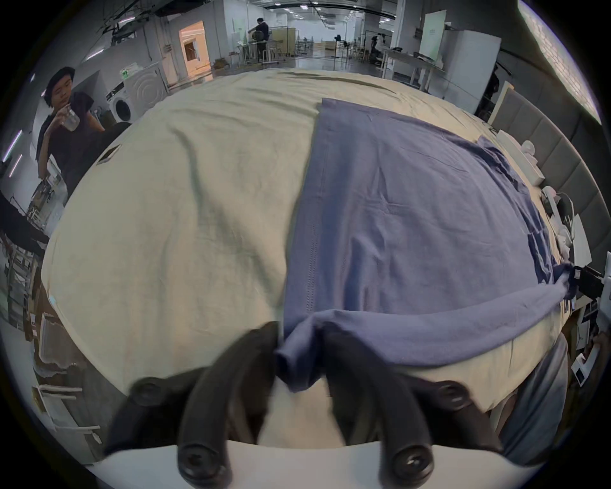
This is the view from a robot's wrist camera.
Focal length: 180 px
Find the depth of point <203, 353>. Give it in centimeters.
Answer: about 11.7 centimeters
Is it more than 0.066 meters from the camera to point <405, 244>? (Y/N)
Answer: Y
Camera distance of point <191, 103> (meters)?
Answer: about 0.383 meters
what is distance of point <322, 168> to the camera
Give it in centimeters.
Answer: about 20.4 centimeters
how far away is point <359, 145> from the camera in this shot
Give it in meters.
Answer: about 0.231 meters
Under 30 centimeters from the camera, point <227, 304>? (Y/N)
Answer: Y
